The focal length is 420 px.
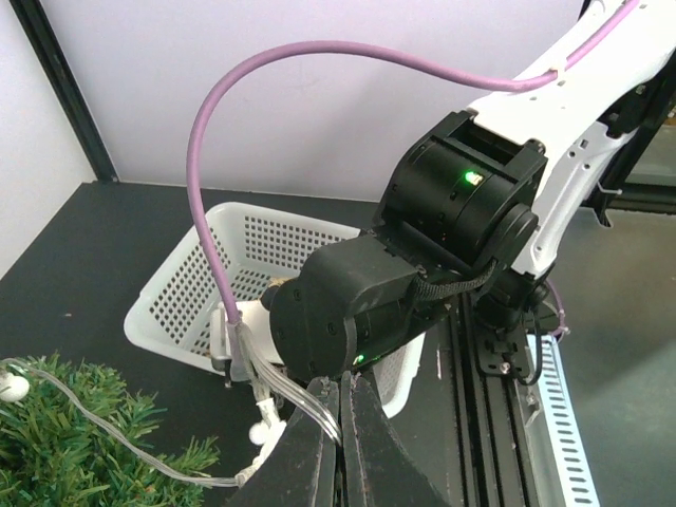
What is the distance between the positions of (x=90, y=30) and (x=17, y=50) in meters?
0.113

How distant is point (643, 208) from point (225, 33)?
0.859 meters

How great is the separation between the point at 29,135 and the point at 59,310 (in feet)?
1.012

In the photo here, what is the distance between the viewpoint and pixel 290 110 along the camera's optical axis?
2.487 feet

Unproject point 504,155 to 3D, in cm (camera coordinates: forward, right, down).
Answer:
(23.8, 9.5, -5.8)

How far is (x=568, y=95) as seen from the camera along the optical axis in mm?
250

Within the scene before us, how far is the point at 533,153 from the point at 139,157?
0.847 meters

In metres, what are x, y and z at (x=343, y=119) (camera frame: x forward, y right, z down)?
(0.762, 0.007, -0.250)

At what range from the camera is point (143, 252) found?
0.714 m

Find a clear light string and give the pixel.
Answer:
(132, 447)

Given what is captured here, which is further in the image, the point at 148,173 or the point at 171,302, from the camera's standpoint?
the point at 148,173

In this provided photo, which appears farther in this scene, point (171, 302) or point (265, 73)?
point (265, 73)

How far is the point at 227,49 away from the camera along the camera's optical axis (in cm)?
68.8

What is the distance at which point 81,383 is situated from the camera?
333 millimetres

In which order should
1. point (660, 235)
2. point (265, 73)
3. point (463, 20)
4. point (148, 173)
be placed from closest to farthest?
point (463, 20), point (265, 73), point (660, 235), point (148, 173)

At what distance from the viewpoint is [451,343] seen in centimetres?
61.6

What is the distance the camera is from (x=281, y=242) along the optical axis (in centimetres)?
65.3

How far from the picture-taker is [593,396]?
0.557 metres
